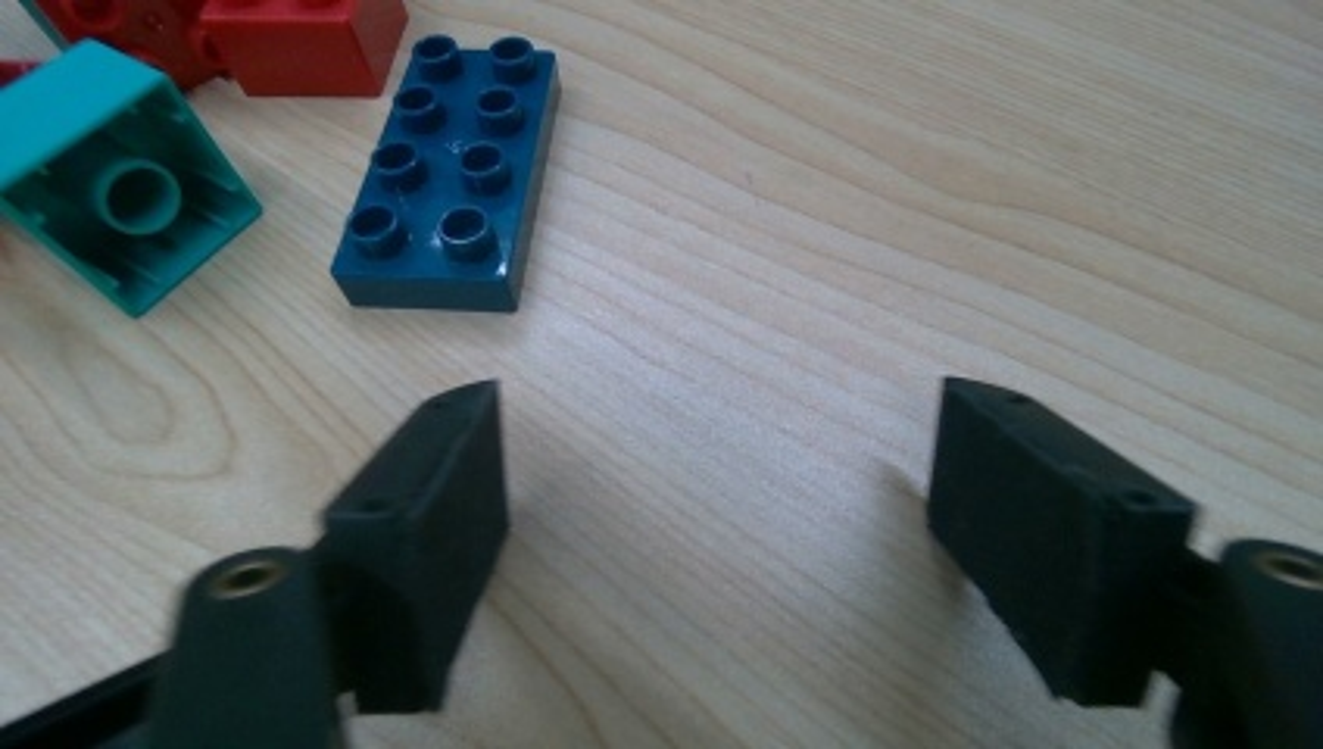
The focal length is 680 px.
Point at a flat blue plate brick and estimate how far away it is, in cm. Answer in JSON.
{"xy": [444, 173], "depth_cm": 13.0}
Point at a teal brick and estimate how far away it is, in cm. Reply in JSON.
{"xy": [117, 173], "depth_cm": 11.4}
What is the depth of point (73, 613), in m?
0.098
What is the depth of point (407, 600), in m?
0.062
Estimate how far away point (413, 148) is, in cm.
12.7
